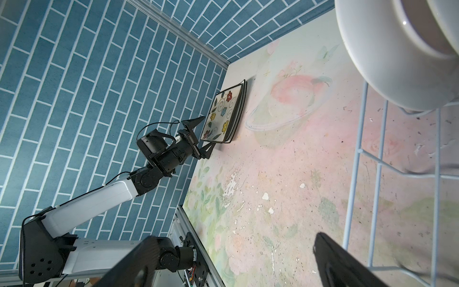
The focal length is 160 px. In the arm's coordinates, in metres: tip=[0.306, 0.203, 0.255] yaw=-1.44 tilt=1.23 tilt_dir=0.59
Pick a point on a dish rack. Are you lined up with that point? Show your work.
Dish rack: at (388, 267)
Going straight down, the gripper lands at: (369, 249)
Offset right in the image: about 0.014 m
Offset up in the image: about -0.019 m
Image right, in the arm's axes = (cos(yaw), sin(yaw)) = (cos(-1.44), sin(-1.44)) = (0.130, -0.991)
Image up, in the arm's axes = (-sin(yaw), cos(yaw)) = (0.991, 0.130)
Move = offset right * image right + offset up * image up = 0.014 * (0.130, -0.991) + (-0.019) * (0.991, 0.130) = (-0.017, -0.016) m
New position = tip + move = (0.306, 0.203) + (-0.017, -0.016) = (0.289, 0.187) m
Length of the move = sqrt((-0.017)^2 + (-0.016)^2) = 0.023 m
Lined up (within 0.02 m)? 0.023 >= 0.02, so no
